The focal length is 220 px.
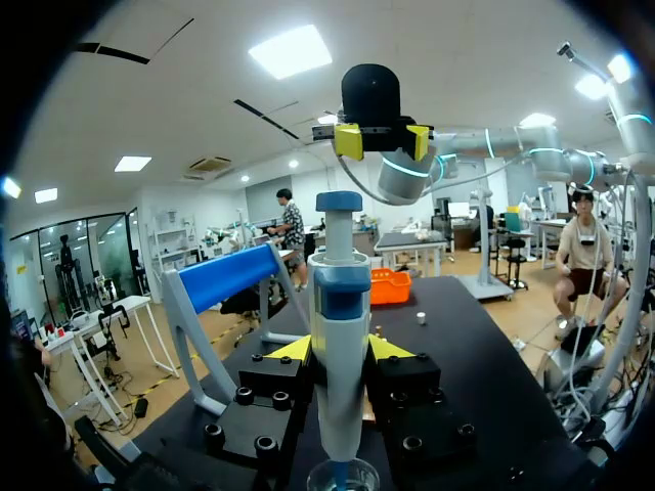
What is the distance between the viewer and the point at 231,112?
78.85 inches

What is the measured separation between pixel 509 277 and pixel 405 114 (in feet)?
9.341

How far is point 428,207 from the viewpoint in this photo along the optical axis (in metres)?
5.095

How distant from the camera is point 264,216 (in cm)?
608.2

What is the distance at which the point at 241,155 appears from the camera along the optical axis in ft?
11.829

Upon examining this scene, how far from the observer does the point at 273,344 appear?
53.9 centimetres

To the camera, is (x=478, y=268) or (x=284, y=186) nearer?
(x=478, y=268)

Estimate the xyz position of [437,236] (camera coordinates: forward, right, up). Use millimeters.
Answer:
(1968, 965, 193)

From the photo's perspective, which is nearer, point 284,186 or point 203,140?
point 203,140

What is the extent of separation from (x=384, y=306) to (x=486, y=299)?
210.0cm

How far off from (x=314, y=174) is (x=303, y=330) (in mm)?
5592

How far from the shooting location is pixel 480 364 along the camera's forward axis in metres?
0.326

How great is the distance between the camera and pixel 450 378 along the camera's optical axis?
1.040 feet

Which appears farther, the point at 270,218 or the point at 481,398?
the point at 270,218

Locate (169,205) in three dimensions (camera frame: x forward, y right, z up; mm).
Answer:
(3622, -3726, 1135)

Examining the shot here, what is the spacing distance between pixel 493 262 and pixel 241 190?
682.5cm

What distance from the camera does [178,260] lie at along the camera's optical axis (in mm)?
3752
